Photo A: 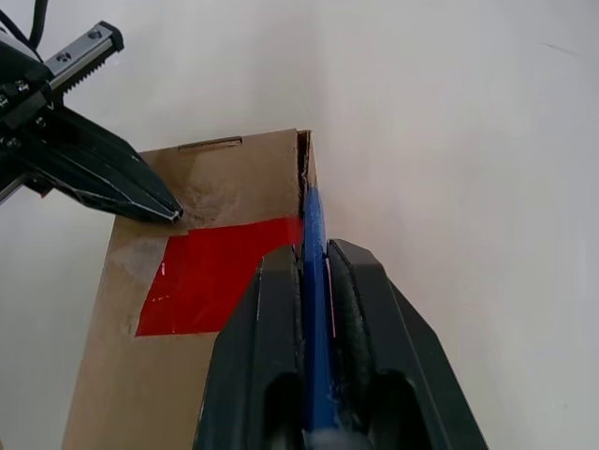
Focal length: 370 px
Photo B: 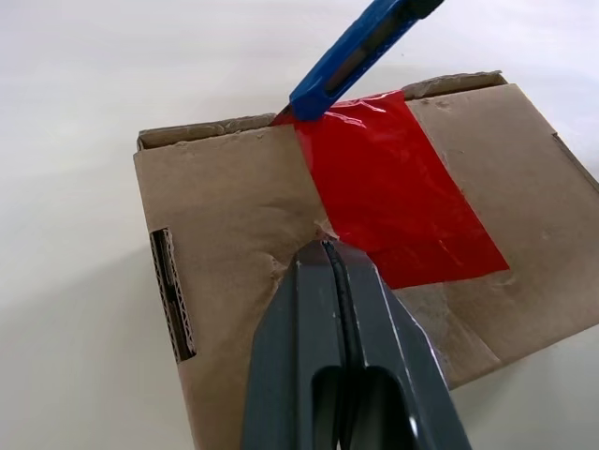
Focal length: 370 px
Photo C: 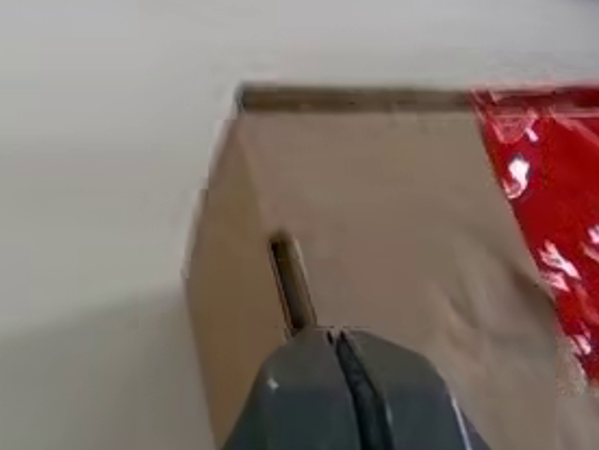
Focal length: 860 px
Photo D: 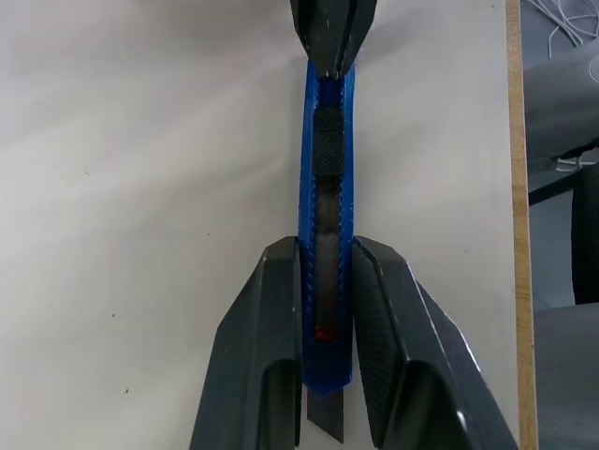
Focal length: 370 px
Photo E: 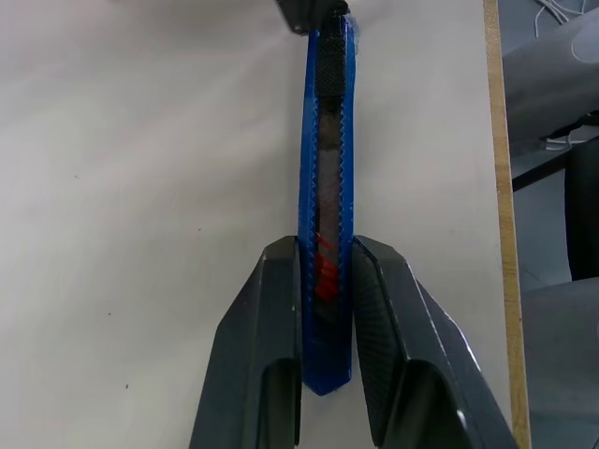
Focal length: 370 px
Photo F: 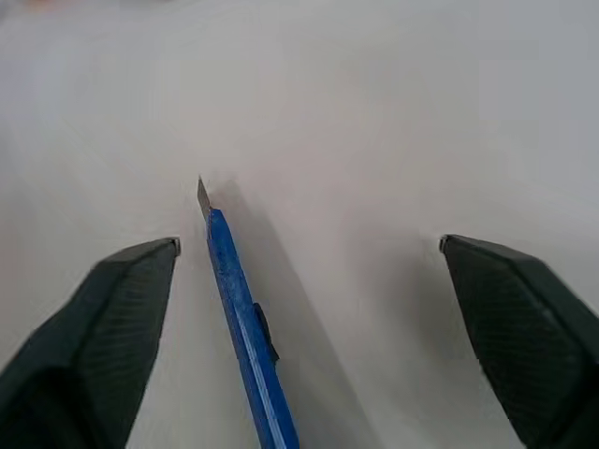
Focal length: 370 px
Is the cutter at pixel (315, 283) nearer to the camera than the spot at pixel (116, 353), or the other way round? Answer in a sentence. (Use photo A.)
That would be the cutter at pixel (315, 283).

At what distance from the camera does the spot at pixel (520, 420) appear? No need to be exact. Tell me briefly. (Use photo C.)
Depth: 12 centimeters.

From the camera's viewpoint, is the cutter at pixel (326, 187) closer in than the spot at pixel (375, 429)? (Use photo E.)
no

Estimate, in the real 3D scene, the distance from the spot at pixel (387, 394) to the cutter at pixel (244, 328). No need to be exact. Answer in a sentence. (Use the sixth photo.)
My estimate is 4 centimeters.

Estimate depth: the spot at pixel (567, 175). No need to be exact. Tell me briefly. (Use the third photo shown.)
About 15 centimeters from the camera.

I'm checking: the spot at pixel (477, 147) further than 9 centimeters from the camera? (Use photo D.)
yes

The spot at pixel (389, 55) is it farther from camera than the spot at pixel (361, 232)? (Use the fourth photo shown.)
yes

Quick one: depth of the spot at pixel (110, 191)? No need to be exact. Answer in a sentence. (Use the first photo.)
It's about 15 centimeters away.

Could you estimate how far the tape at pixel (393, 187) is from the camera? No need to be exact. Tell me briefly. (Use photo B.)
Approximately 12 centimeters.

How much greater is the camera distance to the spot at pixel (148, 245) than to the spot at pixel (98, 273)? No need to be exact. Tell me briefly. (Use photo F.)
Looks like 2 centimeters.

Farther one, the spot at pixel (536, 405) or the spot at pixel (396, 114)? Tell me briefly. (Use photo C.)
Looks like the spot at pixel (396, 114).

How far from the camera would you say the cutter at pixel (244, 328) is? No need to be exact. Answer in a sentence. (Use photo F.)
That's 9 centimeters.

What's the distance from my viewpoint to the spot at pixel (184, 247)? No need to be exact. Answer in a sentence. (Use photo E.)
I'd estimate 11 centimeters.

